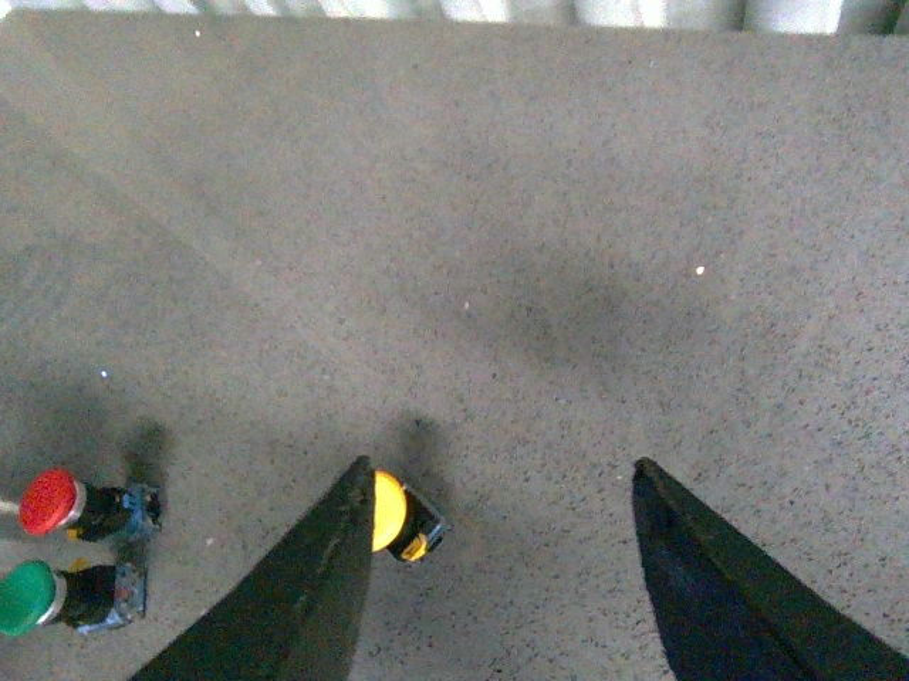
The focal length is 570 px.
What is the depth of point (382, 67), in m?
0.514
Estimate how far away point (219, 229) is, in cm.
48.0
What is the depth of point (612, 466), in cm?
30.8
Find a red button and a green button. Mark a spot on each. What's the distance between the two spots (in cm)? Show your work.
Red button: at (49, 500), depth ≈ 33.6 cm
Green button: at (30, 588), depth ≈ 31.3 cm
Offset across the image ≈ 4.3 cm
Depth offset = 33.6 − 31.3 = 2.3 cm
Distance = √(offset across the image² + depth offset²) = √(4.3² + 2.3²) = 4.9 cm
